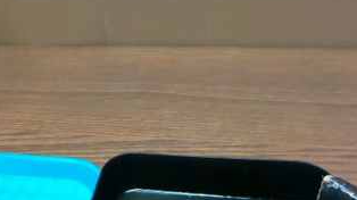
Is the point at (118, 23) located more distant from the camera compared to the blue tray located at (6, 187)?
Yes
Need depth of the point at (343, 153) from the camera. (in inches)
The depth is 15.7 in.
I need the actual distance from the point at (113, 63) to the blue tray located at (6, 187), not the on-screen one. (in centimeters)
28.4 cm or so.
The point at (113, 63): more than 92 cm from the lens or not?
No
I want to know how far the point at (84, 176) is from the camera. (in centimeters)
The depth is 35.7 cm.
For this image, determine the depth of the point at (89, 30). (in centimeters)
The point at (89, 30) sits about 63.2 cm away.
